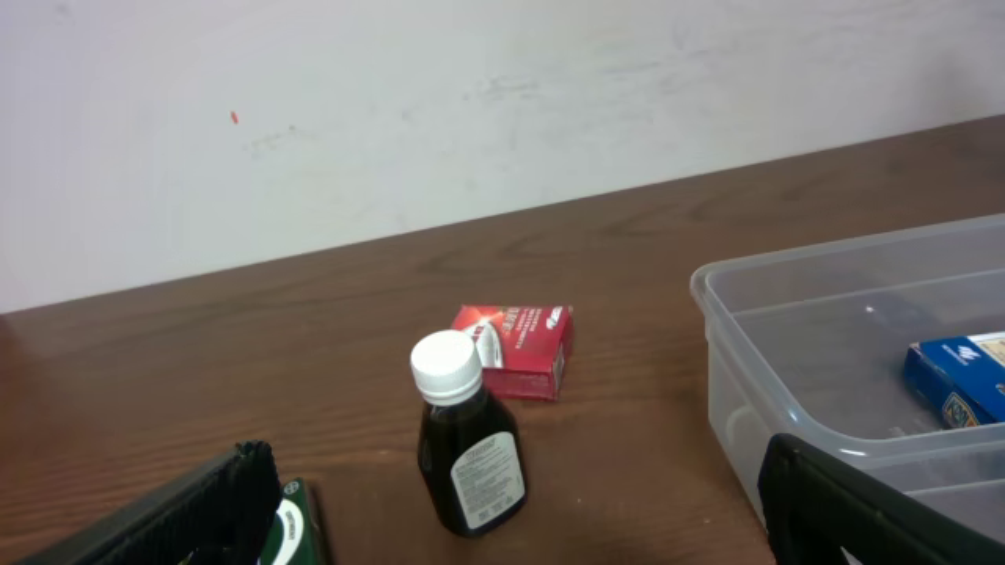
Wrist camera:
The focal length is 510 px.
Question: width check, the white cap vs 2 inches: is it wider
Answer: no

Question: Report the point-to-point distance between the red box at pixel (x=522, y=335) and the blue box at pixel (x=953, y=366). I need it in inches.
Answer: 9.5

